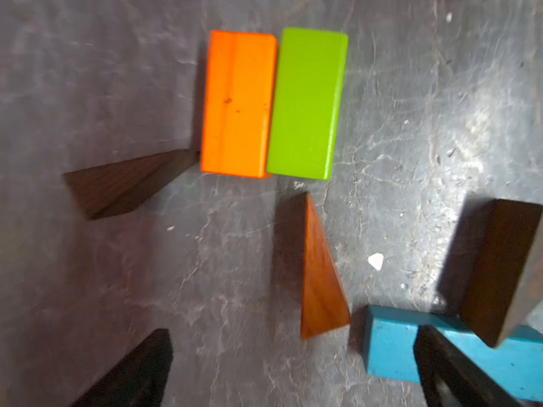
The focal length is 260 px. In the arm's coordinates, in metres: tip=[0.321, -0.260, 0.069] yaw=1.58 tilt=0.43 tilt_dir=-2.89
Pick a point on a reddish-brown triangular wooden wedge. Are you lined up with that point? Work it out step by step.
Reddish-brown triangular wooden wedge: at (320, 279)
Going straight down, the gripper lands at: (299, 305)
Error right in the picture ≈ 0.009 m
Error up in the picture ≈ 0.011 m
Picture right, in the arm's axes = (cos(yaw), sin(yaw)) = (cos(1.58), sin(1.58)) = (-0.009, 1.000)
Picture up, in the arm's axes = (-sin(yaw), cos(yaw)) = (-1.000, -0.009)
Move = error right * picture right + error up * picture up = 0.009 * (-0.009, 1.000) + 0.011 * (-1.000, -0.009) = (-0.011, 0.009) m
New position = tip + move = (0.321, -0.260) + (-0.011, 0.009) = (0.310, -0.251) m
Distance to move = sqrt((-0.011)^2 + 0.009^2) = 0.014 m
Lined up (within 0.02 m)? 0.014 < 0.02, so yes
